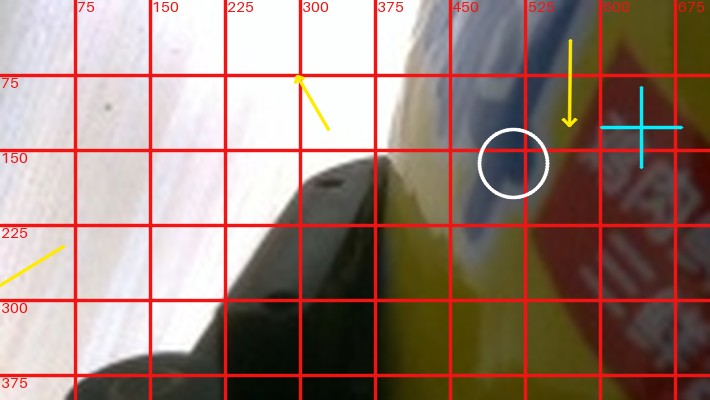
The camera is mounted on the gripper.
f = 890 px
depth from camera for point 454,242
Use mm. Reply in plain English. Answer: It's 74mm away.
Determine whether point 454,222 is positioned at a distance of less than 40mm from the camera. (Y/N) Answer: N
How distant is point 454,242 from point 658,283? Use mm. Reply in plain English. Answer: Estimated: 21mm.
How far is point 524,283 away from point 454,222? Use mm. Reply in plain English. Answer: About 10mm, straight-line.
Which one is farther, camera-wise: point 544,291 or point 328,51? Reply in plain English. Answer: Point 328,51 lies farther out.
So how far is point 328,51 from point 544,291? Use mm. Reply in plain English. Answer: They're about 229mm apart.
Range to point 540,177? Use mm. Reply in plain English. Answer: About 64mm from the camera.
